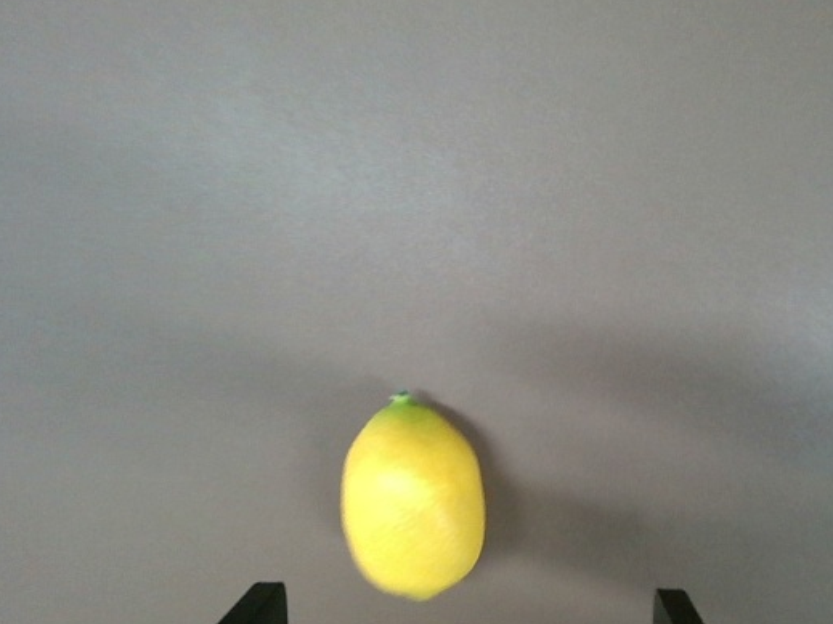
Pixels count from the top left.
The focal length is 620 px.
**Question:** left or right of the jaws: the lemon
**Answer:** Left, no doubt.

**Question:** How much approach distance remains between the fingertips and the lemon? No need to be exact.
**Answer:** 80 mm more.

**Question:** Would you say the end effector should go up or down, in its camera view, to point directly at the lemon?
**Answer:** That's a move up.

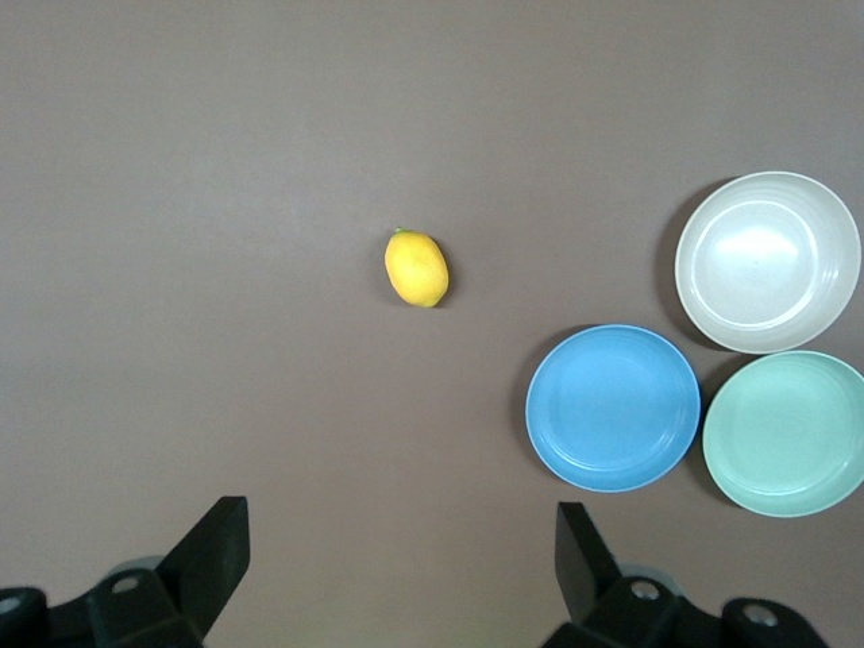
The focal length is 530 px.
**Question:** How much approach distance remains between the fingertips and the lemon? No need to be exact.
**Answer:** 383 mm more.

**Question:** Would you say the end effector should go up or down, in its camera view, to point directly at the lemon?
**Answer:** That's a move up.

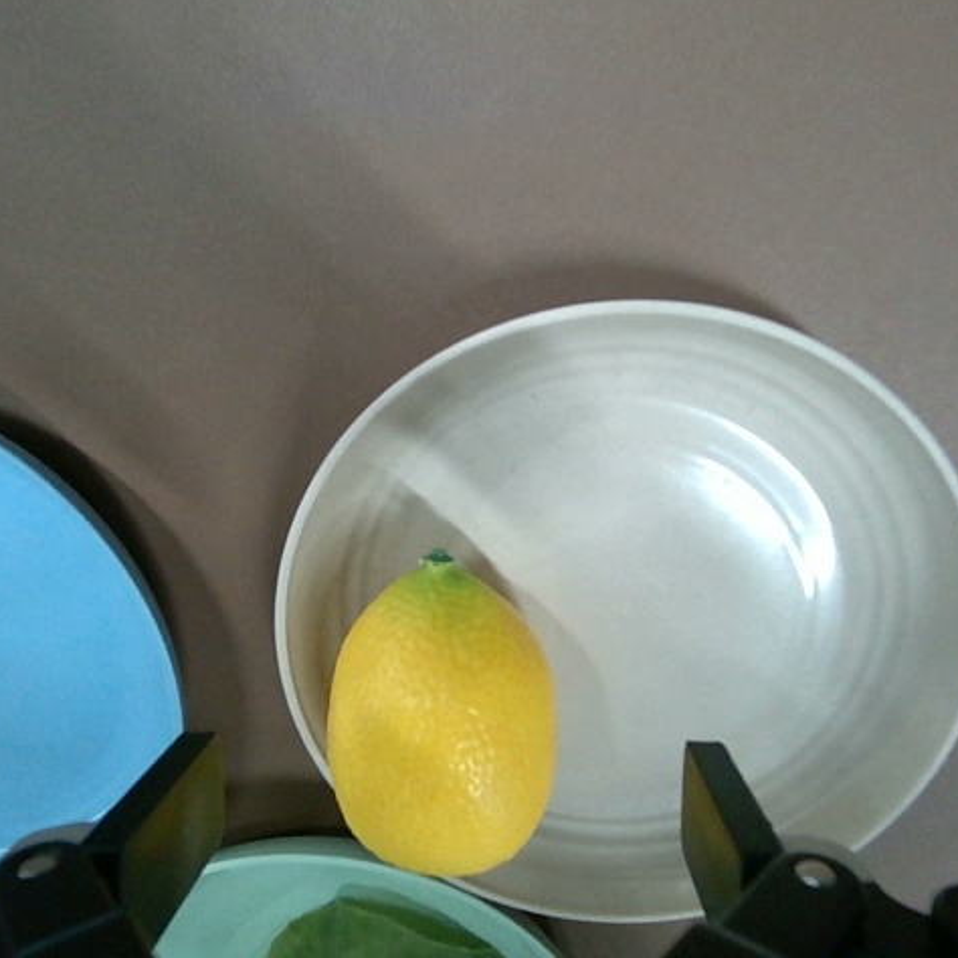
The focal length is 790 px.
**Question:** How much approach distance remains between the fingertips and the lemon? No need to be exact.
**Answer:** 27 mm more.

